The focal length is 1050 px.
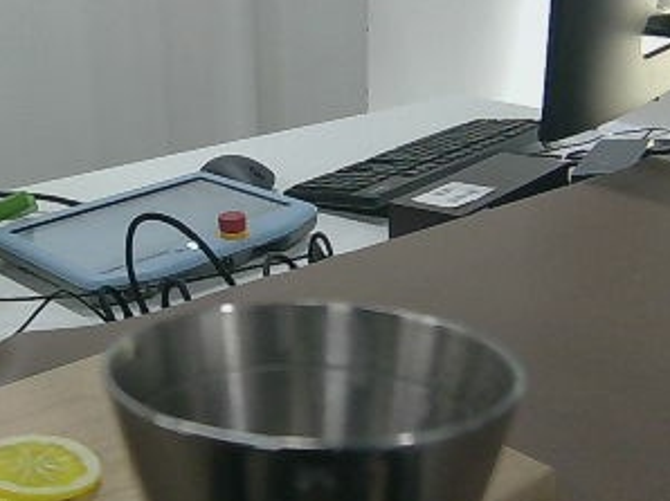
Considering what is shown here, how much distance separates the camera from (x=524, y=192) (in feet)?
3.566

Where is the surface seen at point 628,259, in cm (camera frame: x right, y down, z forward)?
(20.5, 0.5, 76.9)

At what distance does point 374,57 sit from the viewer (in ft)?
8.071

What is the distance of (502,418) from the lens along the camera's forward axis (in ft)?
0.429

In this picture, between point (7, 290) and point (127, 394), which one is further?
point (7, 290)

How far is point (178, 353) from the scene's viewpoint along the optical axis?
16.2cm

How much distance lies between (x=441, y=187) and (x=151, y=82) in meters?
1.948

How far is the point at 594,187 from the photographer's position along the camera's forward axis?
0.938 m

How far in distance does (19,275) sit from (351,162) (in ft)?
1.748

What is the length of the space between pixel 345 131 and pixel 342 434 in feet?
4.722

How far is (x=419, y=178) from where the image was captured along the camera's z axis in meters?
1.232

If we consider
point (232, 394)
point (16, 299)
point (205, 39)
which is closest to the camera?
point (232, 394)

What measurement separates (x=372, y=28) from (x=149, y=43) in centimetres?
72.7

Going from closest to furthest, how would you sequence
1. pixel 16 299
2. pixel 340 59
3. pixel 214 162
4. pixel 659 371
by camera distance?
pixel 659 371, pixel 16 299, pixel 214 162, pixel 340 59

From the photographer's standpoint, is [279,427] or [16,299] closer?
[279,427]

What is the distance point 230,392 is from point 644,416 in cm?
42.9

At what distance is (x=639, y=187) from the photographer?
0.935 metres

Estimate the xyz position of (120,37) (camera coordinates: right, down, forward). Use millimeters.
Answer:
(-583, -582, 2779)

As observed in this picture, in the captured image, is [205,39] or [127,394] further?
[205,39]

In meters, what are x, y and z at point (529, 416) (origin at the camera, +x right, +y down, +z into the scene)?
(0.098, 0.084, 0.555)

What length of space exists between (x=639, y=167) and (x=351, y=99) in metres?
1.552

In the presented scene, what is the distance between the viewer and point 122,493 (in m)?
0.452

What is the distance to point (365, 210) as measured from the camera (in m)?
1.184
